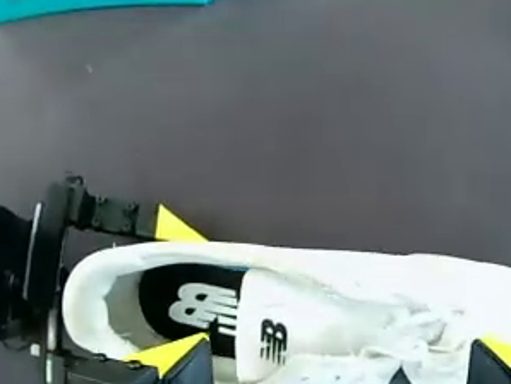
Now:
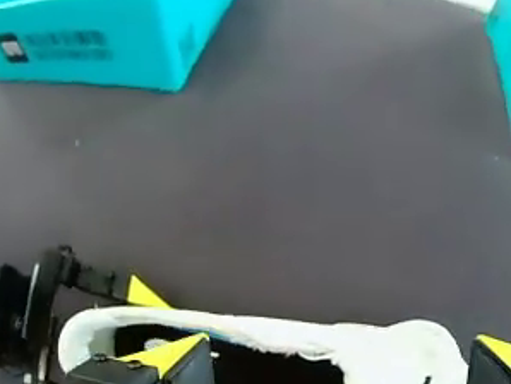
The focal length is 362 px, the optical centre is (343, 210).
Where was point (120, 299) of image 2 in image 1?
[145, 235]
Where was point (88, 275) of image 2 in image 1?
[104, 209]
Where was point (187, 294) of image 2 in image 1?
[227, 222]
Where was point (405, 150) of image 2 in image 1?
[468, 63]
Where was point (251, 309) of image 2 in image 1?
[303, 238]
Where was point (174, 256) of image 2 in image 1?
[210, 181]
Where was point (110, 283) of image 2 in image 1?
[132, 218]
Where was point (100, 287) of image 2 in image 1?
[119, 223]
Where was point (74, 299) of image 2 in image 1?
[87, 242]
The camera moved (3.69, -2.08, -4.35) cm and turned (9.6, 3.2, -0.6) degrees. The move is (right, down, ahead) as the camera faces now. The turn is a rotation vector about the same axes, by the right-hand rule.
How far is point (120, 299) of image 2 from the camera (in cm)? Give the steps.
Same point in image 1: (145, 235)
Lens distortion: too large to triangulate
Depth by eye ≈ 22.4 cm
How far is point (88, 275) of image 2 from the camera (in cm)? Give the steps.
Same point in image 1: (104, 209)
Lens distortion: too large to triangulate
Depth by eye ≈ 21.9 cm
